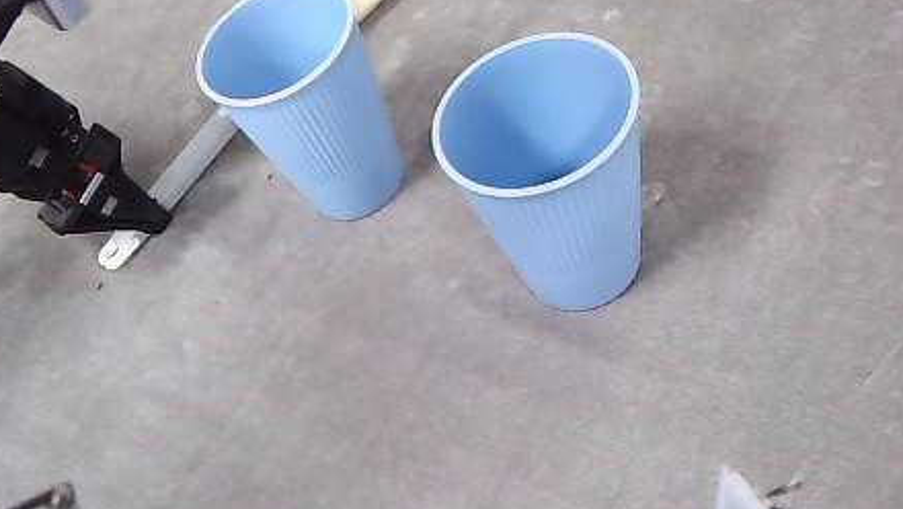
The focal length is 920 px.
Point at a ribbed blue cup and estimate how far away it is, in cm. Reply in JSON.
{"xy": [284, 64], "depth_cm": 48.1}
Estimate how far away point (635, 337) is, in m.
0.416
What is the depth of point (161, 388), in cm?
49.9
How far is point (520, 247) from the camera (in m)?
0.385
